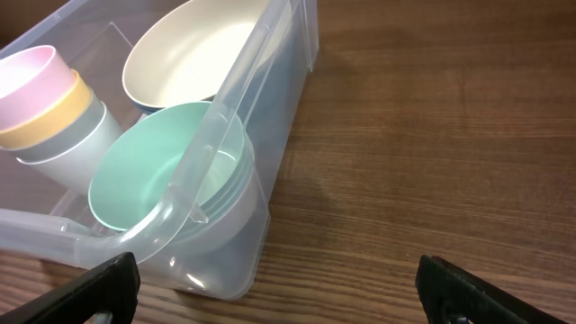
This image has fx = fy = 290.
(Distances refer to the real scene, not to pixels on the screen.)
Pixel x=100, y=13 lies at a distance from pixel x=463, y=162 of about 0.429 m.
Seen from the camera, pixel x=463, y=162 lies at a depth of 0.241 m.
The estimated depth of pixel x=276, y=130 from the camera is 0.261 m.
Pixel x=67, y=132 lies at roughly 0.213 m from the camera.
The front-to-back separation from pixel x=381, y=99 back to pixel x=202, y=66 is 0.067 m.
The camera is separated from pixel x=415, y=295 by 0.189 m.
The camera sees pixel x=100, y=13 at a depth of 0.351 m.
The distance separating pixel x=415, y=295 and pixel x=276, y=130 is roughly 0.165 m.
